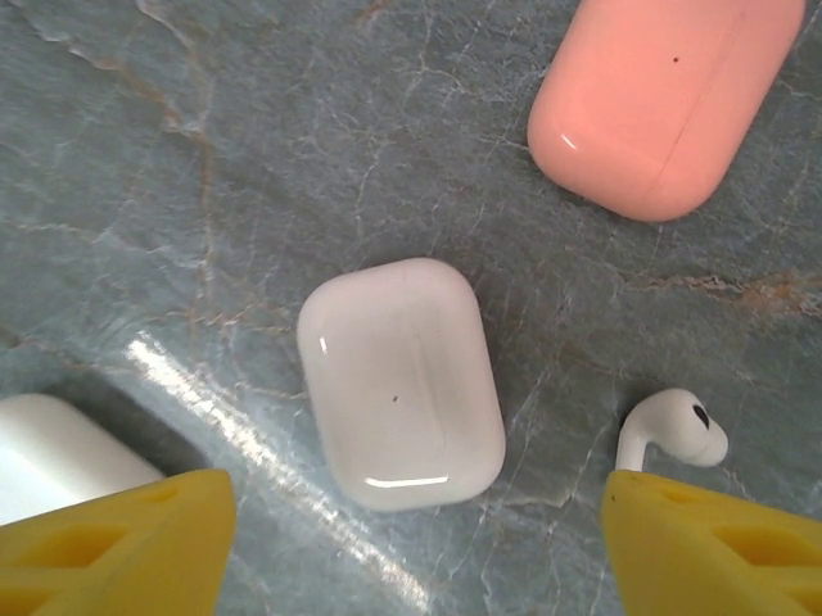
**Question:** Across, is the closed white case at <402, 384> bigger than 0.9 inches? Return JSON.
**Answer:** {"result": true}

**Question:** Estimate the camera's range to the closed coral-pink case at <660, 96>. (Unit: inches) Return JSON.
**Answer:** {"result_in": 4.1}

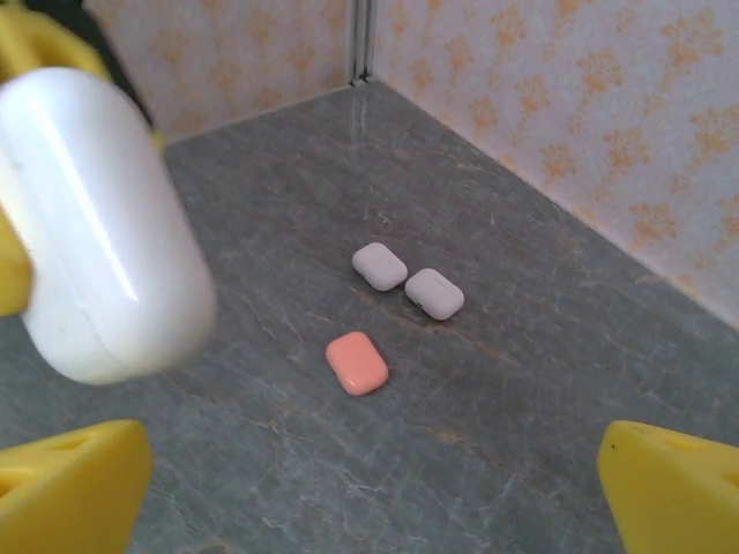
**Question:** Across, is the coral case bigger than 2.6 inches? Return JSON.
**Answer:** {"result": false}

**Question:** Estimate the camera's range to the coral case. (Unit: inches) Return JSON.
**Answer:** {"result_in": 16.2}

